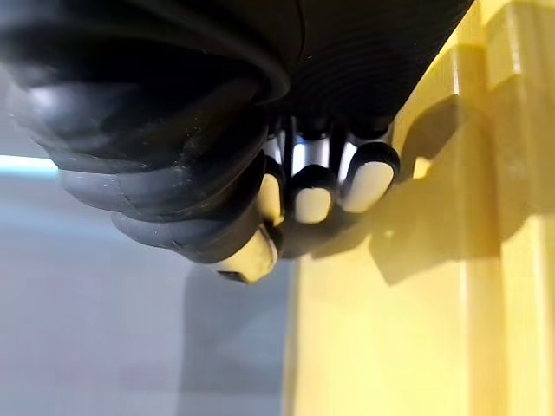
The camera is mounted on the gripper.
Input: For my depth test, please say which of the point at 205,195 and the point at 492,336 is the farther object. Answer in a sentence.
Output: Out of the point at 205,195 and the point at 492,336, the one further from the camera is the point at 492,336.
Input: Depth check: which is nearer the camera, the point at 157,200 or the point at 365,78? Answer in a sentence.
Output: Of the point at 157,200 and the point at 365,78, the camera is closer to the point at 157,200.
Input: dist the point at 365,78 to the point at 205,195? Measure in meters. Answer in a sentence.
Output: A string stretched from the point at 365,78 to the point at 205,195 would measure 0.070m.
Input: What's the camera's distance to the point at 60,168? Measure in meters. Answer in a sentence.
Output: The estimated depth of the point at 60,168 from the camera is 0.069m.
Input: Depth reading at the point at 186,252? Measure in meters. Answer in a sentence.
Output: The estimated depth of the point at 186,252 from the camera is 0.084m.
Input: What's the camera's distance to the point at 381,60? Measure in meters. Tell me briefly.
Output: From the lens, the point at 381,60 is about 0.084m away.
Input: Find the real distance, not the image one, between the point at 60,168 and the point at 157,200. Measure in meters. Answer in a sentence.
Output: As the crow flies, the point at 60,168 to the point at 157,200 is 0.030m.
